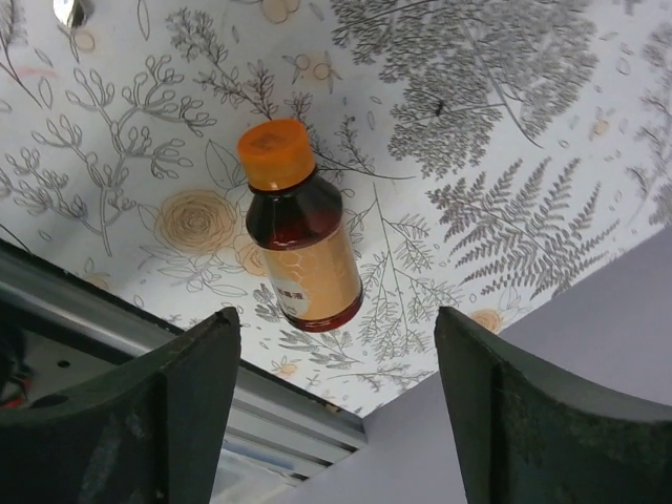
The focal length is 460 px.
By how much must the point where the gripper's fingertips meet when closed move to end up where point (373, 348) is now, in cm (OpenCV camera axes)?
(2.6, 4.8, 17.3)

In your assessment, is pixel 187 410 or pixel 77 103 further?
pixel 77 103

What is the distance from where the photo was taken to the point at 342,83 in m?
0.196

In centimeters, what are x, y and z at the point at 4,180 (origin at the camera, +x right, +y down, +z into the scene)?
(-13.8, -3.0, 18.9)

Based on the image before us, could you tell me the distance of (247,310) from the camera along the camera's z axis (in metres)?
0.270

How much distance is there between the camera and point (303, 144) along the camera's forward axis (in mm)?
160

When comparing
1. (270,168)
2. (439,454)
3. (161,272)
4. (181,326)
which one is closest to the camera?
(270,168)

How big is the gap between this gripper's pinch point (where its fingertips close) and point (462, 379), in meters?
0.050

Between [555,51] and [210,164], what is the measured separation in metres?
0.167

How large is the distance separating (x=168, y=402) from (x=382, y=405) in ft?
1.033

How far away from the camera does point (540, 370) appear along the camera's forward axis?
0.088m

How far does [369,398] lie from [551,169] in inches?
8.70

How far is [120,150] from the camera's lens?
19.2cm

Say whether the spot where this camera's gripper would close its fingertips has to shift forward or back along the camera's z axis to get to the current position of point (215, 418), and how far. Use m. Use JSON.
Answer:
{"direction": "back", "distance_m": 0.032}

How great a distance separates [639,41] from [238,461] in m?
0.394

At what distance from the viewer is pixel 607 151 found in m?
0.254

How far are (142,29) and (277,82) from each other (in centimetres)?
5.3

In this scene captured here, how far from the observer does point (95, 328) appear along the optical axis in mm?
245

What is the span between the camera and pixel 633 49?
216 mm

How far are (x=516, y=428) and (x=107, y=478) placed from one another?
66 mm

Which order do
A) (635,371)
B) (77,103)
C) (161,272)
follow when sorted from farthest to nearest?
(635,371) → (161,272) → (77,103)

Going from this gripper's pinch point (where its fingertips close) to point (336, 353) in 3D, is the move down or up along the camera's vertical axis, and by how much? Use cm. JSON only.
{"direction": "down", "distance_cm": 5.1}

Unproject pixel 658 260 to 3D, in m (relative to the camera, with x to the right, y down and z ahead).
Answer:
(0.228, 0.006, 0.316)

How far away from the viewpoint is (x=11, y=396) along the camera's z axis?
252 millimetres

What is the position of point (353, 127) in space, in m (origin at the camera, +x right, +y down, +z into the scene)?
(0.008, -0.057, 0.210)

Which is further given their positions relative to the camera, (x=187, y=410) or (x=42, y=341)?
(x=42, y=341)

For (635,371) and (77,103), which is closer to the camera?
(77,103)
